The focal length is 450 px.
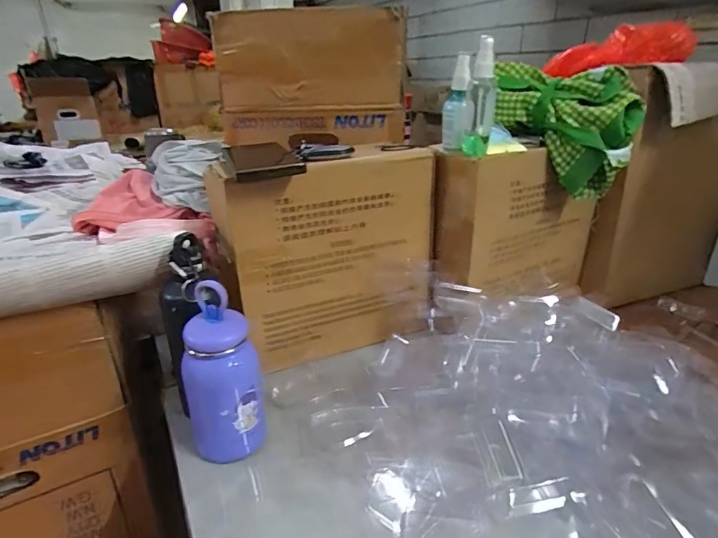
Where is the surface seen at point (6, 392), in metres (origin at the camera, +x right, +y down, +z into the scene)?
(-0.393, 0.138, 0.496)

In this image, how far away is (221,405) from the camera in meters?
0.447

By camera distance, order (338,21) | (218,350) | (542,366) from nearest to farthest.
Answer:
(218,350)
(542,366)
(338,21)

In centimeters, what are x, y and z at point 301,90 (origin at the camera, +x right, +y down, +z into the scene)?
(-9.5, -29.9, 74.6)

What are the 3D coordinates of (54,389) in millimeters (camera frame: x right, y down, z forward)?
(-355, 141, 519)

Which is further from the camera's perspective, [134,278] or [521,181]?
[521,181]

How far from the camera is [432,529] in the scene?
0.396 meters

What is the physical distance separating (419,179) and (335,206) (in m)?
0.123

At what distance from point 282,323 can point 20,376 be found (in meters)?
0.296

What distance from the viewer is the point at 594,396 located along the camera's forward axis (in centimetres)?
46.8

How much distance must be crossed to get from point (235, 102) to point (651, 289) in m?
0.803

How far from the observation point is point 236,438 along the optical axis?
1.518ft

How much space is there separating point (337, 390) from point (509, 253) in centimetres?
32.3

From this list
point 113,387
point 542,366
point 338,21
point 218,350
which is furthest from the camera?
point 338,21

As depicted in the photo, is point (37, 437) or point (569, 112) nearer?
point (37, 437)

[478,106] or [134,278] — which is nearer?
[134,278]

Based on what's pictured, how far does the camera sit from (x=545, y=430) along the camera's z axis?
1.479 ft

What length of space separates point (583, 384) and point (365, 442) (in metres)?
0.241

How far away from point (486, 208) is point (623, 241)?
1.036 ft

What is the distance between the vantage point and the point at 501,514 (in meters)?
0.405

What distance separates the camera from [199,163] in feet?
2.140

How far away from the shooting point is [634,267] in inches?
30.53

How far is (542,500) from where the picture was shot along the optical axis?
1.358 feet
